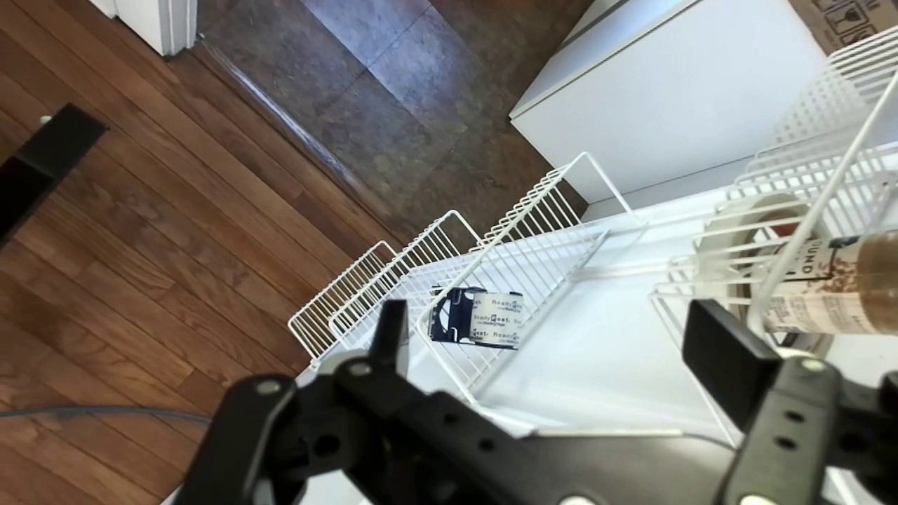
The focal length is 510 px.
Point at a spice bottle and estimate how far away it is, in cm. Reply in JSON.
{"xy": [837, 290], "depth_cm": 21.0}
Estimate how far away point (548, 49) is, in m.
1.568
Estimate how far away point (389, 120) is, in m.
1.320
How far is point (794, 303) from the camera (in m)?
0.226
